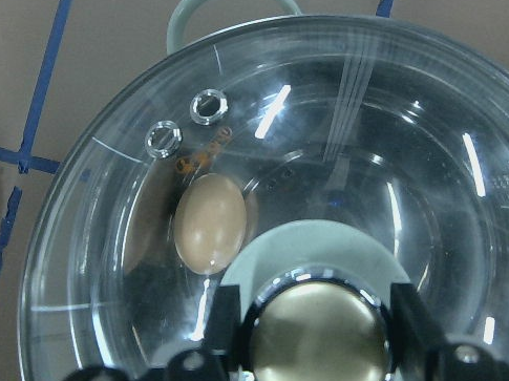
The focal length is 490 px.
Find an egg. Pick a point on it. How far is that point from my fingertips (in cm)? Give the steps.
Where the fingertips would meet: at (315, 314), depth ≈ 16.0 cm
Egg: at (209, 219), depth ≈ 27.3 cm
Forward = object depth - fingertip depth = 27.3 - 16.0 = 11.3 cm
Right of the fingertips ≈ -5.2 cm
Down from the fingertips ≈ -1.1 cm
Distance = sqrt(forward^2 + right^2 + down^2) = sqrt(11.3^2 + (-5.2)^2 + (-1.1)^2) = 12.5 cm
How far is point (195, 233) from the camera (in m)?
0.270
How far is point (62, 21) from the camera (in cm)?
38.0
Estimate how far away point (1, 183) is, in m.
0.370
